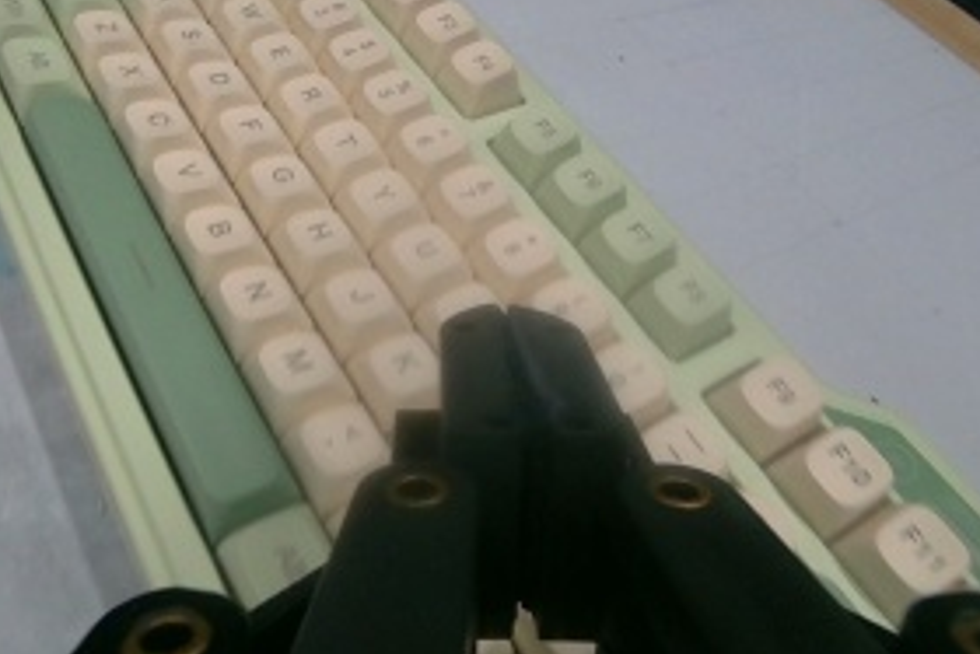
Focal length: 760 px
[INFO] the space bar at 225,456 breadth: 1.7 centimetres
